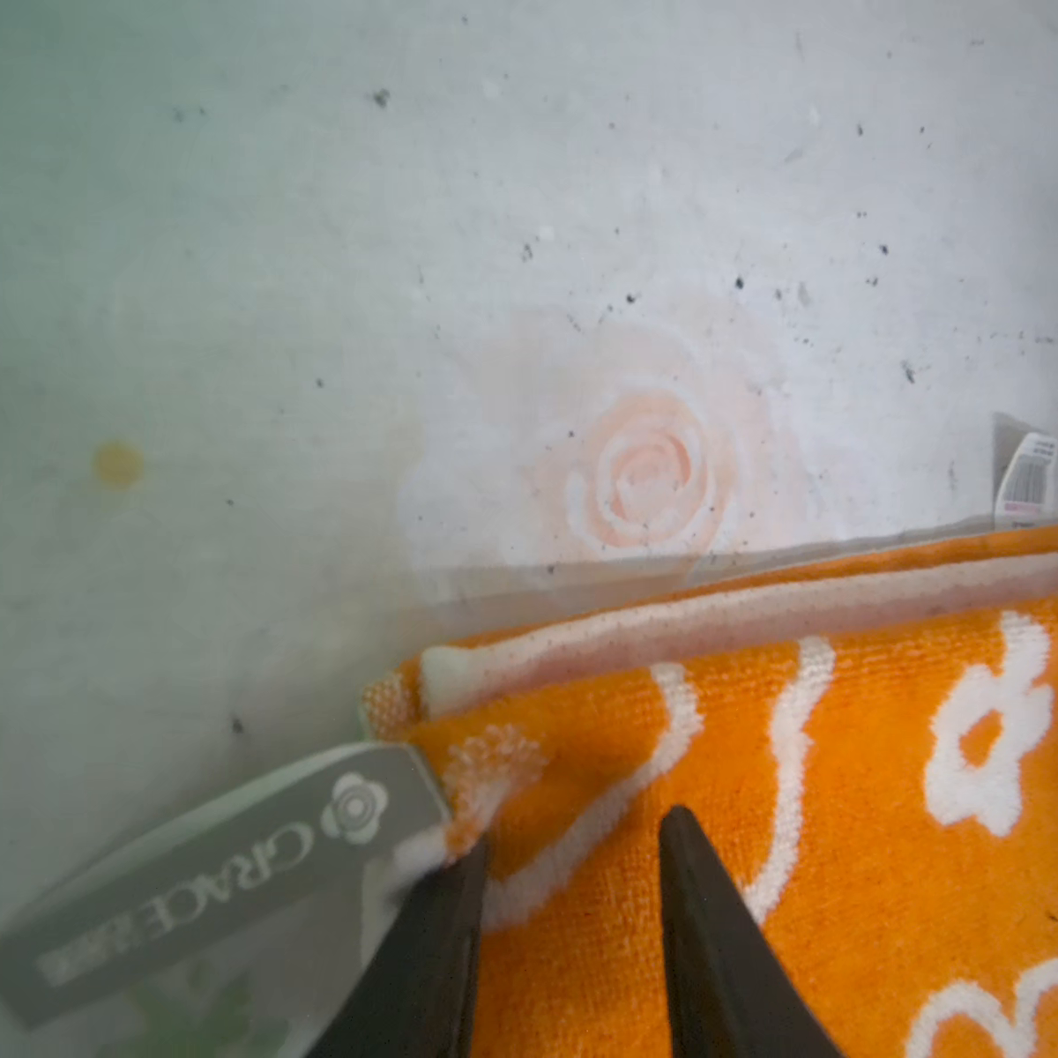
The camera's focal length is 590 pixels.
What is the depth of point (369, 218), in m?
0.100
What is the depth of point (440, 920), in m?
0.071
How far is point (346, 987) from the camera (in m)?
0.093
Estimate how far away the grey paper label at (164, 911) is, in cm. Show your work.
Actual span ≈ 6.0 cm
Opposite edges: (1, 996), (430, 775)
Apparent span = √((430 − 1)² + (996 − 775)²) = 483 px
Depth = focal length × actual span / apparent span = 590 × 6.0 / 483 = 7.3 cm
